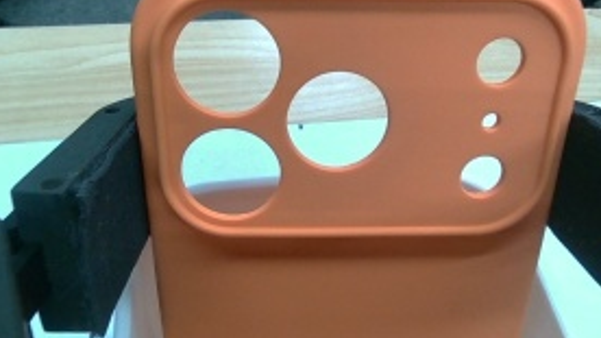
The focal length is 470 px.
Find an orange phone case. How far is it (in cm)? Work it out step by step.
Pixel: (362, 280)
Edge pixels: (144, 165), (556, 165)
Span in pixels = 556 - 144 = 412 px
Physical span ≈ 6.8 cm
Depth = focal length × physical span / span in pixels = 470 × 6.8 / 412 = 7.8 cm
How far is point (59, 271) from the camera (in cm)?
6.2
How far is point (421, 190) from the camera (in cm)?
7.7
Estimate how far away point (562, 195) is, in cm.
8.2
